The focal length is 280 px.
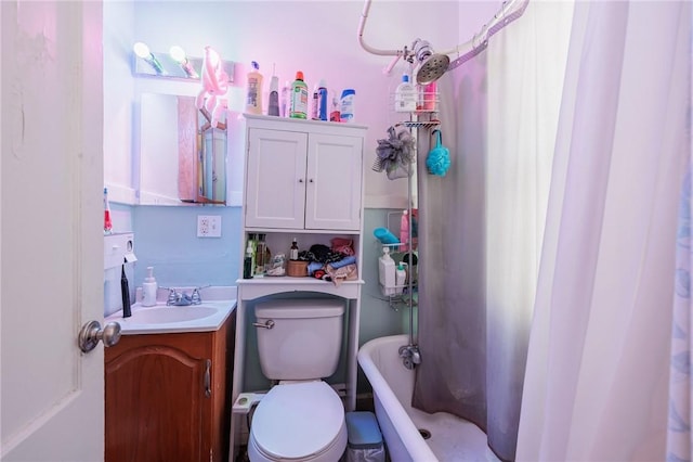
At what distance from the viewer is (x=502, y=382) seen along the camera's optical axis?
1090mm

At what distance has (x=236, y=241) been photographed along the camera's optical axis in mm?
1660

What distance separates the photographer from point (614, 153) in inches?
19.7

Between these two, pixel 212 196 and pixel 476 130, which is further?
pixel 212 196

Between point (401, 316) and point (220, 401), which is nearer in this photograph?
point (220, 401)

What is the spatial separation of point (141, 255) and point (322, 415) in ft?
4.19

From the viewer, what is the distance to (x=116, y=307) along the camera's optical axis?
54.7 inches

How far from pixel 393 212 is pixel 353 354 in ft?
2.85

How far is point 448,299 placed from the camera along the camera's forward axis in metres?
1.50

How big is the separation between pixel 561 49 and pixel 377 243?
1194mm

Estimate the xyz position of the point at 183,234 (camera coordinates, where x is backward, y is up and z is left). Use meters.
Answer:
(-1.60, -0.02, 0.92)

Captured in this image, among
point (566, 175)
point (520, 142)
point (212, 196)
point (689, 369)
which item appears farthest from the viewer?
point (212, 196)

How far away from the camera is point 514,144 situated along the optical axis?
3.68ft

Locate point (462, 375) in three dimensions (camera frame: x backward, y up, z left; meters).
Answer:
(-1.44, -0.74, -0.59)

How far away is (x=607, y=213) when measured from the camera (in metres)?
0.50

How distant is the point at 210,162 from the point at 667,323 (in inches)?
71.2

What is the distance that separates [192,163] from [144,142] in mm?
262

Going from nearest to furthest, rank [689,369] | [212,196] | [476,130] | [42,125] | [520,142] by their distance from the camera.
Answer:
[689,369] < [42,125] < [520,142] < [476,130] < [212,196]

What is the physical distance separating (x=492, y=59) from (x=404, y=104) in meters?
0.42

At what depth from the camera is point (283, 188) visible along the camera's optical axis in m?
1.45

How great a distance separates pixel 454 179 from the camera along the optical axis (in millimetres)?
1476

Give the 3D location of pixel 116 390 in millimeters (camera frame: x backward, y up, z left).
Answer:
(-1148, -650, 936)

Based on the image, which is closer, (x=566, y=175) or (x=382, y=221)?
(x=566, y=175)
